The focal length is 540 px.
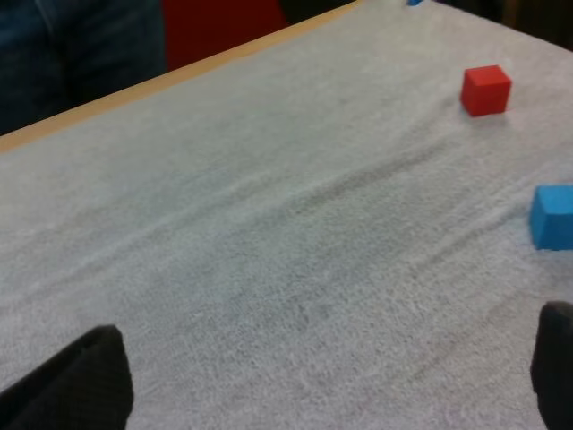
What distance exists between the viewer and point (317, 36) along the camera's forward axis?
2.610 feet

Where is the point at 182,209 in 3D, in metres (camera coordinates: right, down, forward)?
(-0.113, -0.015, 0.535)

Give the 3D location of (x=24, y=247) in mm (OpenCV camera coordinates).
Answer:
(-255, 22, 514)

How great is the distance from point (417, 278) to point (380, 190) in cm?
11.6

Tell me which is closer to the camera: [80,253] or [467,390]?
[467,390]

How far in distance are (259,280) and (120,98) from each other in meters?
0.376

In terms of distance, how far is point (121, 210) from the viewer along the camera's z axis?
21.34 inches

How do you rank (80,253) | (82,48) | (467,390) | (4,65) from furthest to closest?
(82,48) > (4,65) > (80,253) > (467,390)

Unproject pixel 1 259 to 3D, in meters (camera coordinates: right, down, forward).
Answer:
(-0.272, 0.032, 0.505)

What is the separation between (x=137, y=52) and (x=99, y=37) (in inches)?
2.25

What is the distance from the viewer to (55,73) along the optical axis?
71.5 centimetres

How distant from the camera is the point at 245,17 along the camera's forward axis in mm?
1124

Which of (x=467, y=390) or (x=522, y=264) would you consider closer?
(x=467, y=390)

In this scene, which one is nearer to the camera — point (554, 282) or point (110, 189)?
point (554, 282)

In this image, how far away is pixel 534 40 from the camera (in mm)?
733

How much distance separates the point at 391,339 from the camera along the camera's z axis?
40.7 centimetres

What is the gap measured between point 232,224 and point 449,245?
0.198 meters

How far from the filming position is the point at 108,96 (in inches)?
27.84

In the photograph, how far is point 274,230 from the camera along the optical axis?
50.3cm

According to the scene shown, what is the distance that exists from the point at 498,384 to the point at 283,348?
152 millimetres

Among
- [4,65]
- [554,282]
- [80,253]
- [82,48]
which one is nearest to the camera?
[554,282]

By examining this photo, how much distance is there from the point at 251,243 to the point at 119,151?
0.736ft

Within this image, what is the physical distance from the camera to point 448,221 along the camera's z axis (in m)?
0.494
